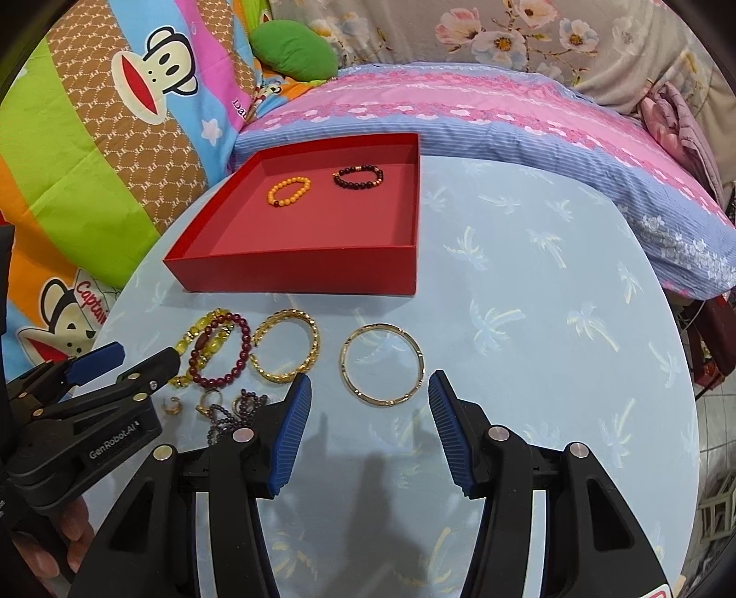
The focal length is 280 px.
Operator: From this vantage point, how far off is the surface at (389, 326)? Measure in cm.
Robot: Approx. 20 cm
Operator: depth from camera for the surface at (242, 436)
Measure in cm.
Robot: Approx. 7 cm
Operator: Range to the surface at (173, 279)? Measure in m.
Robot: Approx. 0.28 m
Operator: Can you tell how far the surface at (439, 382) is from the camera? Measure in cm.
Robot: Approx. 11 cm
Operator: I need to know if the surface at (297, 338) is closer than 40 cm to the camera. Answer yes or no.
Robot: Yes
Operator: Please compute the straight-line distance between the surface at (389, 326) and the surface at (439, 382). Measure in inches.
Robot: Approx. 4 in
